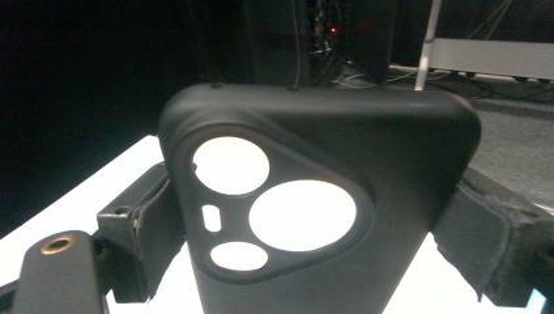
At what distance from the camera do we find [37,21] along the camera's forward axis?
856 mm

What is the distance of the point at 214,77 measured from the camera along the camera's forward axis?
151.8 cm

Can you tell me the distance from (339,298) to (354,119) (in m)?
0.066

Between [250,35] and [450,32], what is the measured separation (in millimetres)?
1088

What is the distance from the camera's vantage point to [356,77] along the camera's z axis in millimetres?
1974

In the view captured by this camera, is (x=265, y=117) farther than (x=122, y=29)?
No

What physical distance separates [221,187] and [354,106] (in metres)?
0.039

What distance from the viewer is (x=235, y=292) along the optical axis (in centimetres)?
9.3

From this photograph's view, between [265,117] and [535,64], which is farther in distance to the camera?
[535,64]

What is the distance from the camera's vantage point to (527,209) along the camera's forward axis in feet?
0.215

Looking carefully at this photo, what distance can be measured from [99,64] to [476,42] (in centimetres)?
158.5

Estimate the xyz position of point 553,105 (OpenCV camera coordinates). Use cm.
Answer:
(146.6, -27.0, 149.7)

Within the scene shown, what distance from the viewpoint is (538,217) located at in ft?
0.205

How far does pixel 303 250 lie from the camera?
0.085 meters

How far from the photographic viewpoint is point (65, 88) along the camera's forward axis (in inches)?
37.76

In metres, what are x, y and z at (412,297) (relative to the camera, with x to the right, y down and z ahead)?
(0.137, 0.142, 0.284)

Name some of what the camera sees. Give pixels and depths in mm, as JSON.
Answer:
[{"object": "case", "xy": [392, 162], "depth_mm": 71}]
